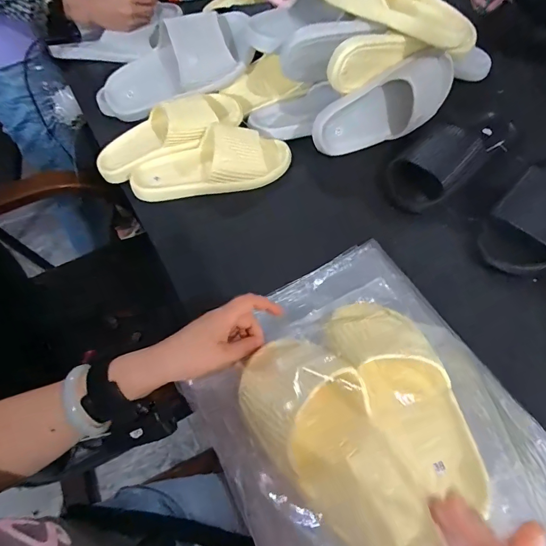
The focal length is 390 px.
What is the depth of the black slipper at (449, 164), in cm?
60.4
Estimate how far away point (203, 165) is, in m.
0.60
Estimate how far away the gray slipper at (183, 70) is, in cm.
69.2
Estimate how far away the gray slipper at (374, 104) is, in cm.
63.2
